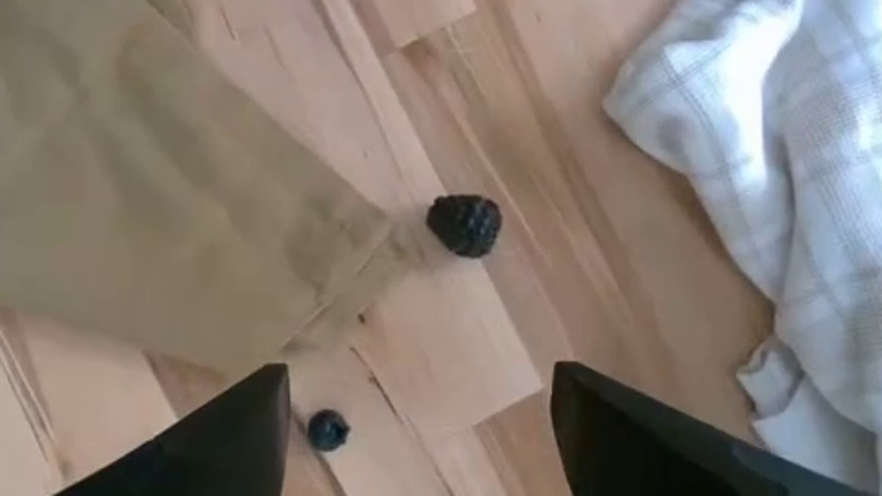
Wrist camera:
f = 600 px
How wide does the hand have to open to take the blackberry? Roughly is fine.
3 centimetres
How far from the blackberry @ (465, 227) is the tiny dark berry @ (327, 434)? Roughly is fine.
9 centimetres
